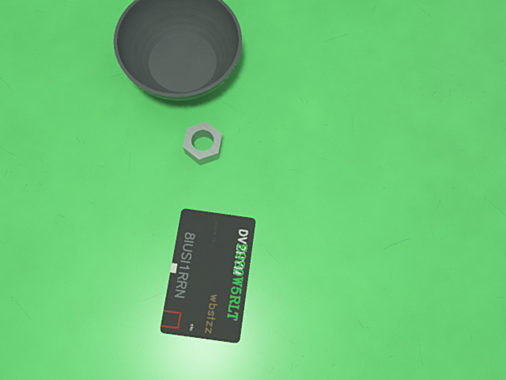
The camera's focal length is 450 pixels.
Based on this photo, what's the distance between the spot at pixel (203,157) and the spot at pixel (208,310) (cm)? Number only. 10.5
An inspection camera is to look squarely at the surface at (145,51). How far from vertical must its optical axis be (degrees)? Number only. 48
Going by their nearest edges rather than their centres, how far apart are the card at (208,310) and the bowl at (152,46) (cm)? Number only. 7.7
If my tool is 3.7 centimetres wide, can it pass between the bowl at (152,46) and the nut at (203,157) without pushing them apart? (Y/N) N
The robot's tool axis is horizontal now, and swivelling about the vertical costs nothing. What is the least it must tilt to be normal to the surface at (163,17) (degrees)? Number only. 35
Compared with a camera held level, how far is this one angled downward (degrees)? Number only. 74
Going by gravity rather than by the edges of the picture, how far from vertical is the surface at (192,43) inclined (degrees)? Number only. 90
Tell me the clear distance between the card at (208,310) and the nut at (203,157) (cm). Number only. 3.4
